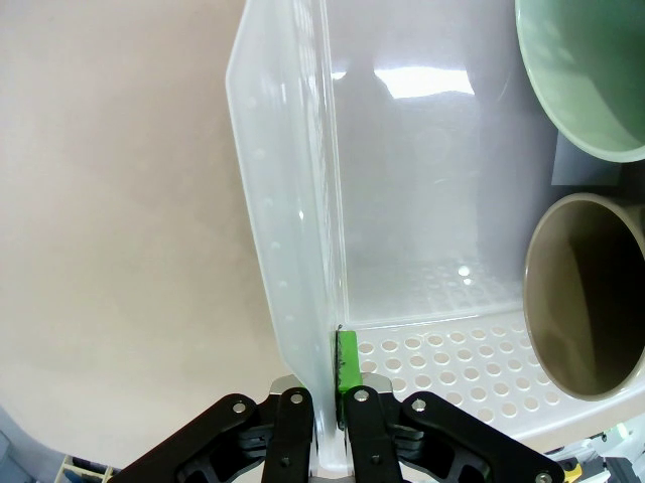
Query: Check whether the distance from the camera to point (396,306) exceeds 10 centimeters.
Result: yes
